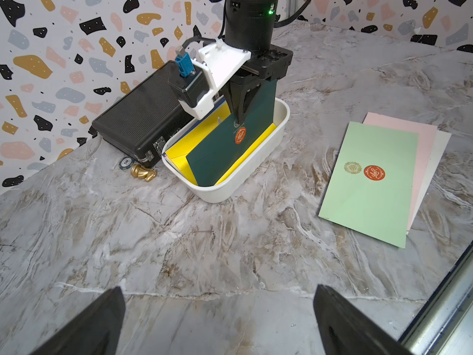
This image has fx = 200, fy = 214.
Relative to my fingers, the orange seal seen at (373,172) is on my right.
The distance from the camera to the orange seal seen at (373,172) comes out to 34 cm.
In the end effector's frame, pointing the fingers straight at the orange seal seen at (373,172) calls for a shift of 26 cm to the right and 5 cm down.
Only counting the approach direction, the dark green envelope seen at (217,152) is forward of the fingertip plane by 24 cm.
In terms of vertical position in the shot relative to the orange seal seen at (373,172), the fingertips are further down.
